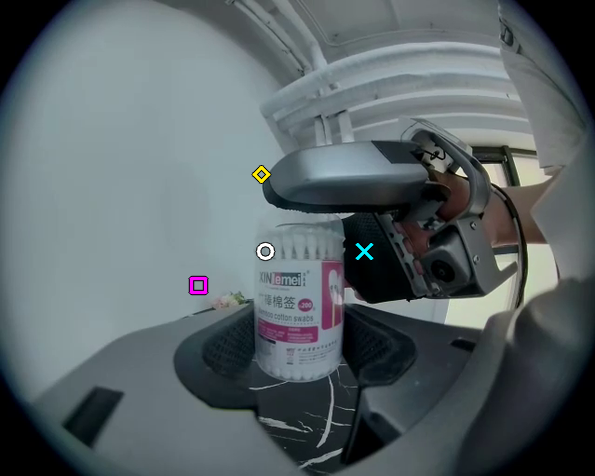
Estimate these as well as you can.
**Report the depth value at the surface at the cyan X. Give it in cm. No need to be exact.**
About 11 centimeters.

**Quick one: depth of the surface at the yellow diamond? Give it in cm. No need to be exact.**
Roughly 88 centimeters.

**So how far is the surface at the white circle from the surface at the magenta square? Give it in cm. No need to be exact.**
About 67 centimeters.

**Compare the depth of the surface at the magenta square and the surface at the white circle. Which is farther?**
My answer is the surface at the magenta square.

